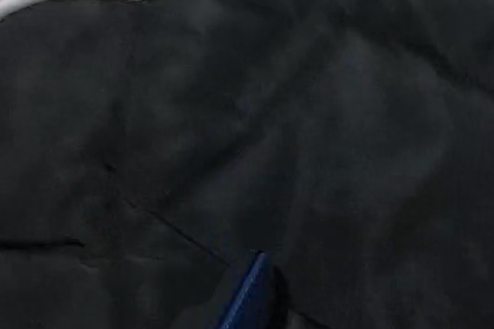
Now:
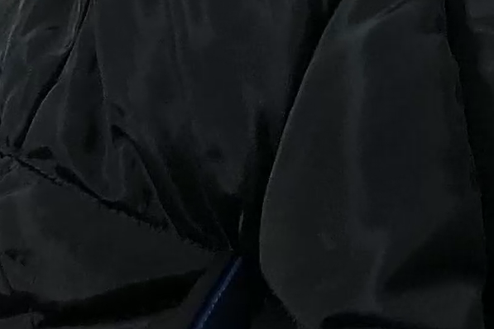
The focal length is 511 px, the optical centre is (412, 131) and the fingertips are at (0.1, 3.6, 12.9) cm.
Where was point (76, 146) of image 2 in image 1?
[246, 229]
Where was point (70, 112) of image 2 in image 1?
[245, 195]
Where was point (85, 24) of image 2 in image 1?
[280, 122]
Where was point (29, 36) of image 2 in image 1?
[192, 95]
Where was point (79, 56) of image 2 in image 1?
[268, 149]
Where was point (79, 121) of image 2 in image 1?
[254, 207]
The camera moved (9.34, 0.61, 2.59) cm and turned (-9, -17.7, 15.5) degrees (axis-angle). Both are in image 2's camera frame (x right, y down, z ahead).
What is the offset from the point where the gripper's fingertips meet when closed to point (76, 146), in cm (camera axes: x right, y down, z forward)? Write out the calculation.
Match in image 1: (246, 229)
Lens distortion: too large to triangulate
Estimated depth ~ 11.1 cm
Right of the camera ~ -8.7 cm
Down from the camera ~ 0.4 cm
Offset = (right, down, depth) - fingertips = (-8.7, 0.4, 11.1) - (0.1, 3.6, 12.9) = (-8.8, -3.2, -1.8) cm
Between the fingers? no
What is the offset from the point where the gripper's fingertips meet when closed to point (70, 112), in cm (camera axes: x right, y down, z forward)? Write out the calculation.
Match in image 1: (245, 195)
Lens distortion: too large to triangulate
Estimated depth ~ 11.1 cm
Right of the camera ~ -8.9 cm
Down from the camera ~ -0.5 cm
Offset = (right, down, depth) - fingertips = (-8.9, -0.5, 11.1) - (0.1, 3.6, 12.9) = (-9.0, -4.1, -1.8) cm
Between the fingers? no
